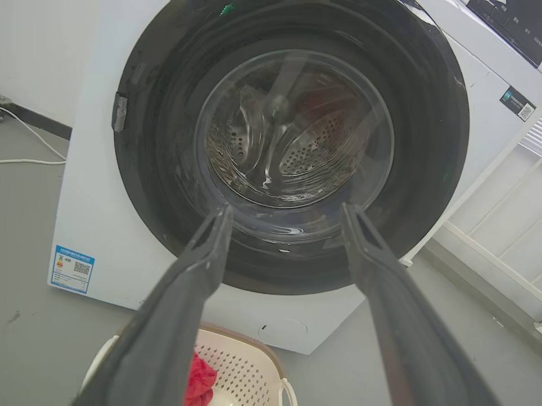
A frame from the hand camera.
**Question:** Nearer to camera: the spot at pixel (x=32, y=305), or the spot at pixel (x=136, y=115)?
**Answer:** The spot at pixel (x=136, y=115).

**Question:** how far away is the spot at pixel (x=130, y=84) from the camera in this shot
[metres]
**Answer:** I'd say 0.350m.

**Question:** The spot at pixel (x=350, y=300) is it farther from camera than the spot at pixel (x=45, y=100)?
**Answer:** no

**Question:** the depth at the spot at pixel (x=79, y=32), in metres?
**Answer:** Around 0.852m.

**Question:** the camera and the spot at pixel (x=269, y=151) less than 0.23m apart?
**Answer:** no

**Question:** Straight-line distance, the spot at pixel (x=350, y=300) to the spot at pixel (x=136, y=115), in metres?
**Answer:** Close to 0.539m.

